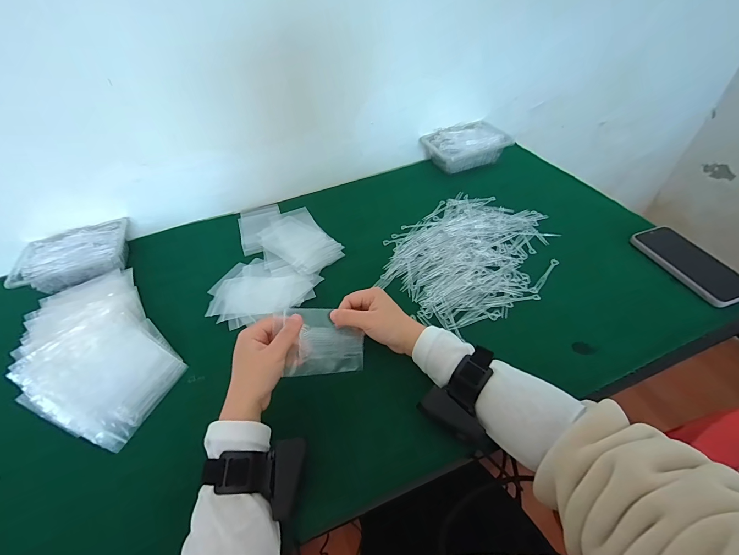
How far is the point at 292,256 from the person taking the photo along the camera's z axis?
1.945ft

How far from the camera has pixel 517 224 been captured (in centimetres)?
60.6

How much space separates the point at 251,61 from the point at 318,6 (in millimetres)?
198

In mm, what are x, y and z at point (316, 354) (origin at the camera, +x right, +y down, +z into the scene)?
(-66, 96, 411)

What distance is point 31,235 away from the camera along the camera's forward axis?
2.713 ft

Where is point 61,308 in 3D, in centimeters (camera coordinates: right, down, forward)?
(-45.6, 4.5, 48.8)

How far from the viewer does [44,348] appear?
424 millimetres

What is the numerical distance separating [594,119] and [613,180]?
333 mm

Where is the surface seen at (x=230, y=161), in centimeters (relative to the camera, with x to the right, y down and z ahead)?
(-35.6, -29.8, 84.4)

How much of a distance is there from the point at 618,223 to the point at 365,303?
0.478 metres

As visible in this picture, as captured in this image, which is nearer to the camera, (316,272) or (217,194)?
(316,272)

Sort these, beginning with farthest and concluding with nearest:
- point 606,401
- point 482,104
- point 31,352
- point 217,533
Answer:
point 482,104
point 31,352
point 606,401
point 217,533

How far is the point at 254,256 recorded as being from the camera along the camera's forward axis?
0.612 meters

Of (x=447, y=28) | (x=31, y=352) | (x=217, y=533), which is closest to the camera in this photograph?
(x=217, y=533)

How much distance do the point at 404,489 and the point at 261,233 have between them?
50.1 cm

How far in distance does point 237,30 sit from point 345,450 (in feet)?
2.961

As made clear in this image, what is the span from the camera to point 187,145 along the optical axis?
810 millimetres

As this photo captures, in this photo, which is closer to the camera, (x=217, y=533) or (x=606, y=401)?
(x=217, y=533)

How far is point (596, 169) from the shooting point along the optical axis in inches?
42.37

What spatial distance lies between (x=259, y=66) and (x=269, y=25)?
0.096 m

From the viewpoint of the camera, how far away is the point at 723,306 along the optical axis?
455 mm

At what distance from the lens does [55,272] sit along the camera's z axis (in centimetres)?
55.8

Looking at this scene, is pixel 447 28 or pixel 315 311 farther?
pixel 447 28
